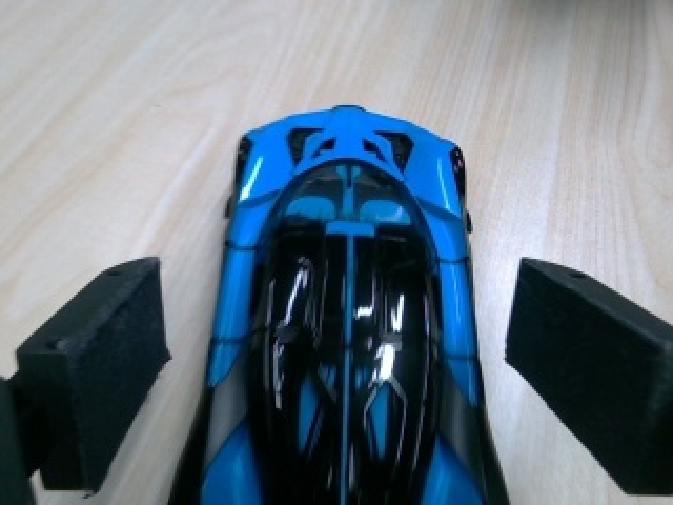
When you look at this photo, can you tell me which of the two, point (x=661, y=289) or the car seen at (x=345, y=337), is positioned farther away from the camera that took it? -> Point (x=661, y=289).
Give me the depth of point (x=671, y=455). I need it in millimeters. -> Point (x=671, y=455) sits about 67 mm away.
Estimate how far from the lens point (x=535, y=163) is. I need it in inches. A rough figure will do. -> That's 7 in.
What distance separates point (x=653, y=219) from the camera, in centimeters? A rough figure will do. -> 16 cm from the camera.
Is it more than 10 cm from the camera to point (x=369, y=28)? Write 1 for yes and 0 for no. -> 1
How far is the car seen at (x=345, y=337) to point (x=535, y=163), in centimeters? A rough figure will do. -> Looks like 12 cm.
